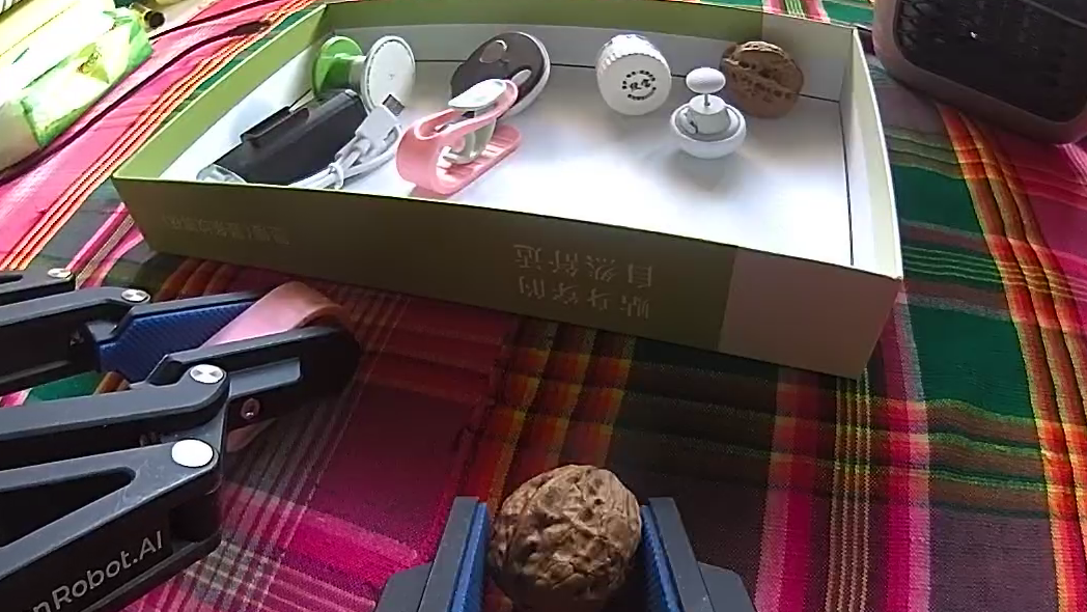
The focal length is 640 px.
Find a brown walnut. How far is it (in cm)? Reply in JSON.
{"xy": [564, 544], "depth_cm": 10.6}
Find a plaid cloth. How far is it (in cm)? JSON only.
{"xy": [1081, 440], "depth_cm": 12.8}
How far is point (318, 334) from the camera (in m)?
0.14
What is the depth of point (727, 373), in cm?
15.1
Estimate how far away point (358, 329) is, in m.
0.17
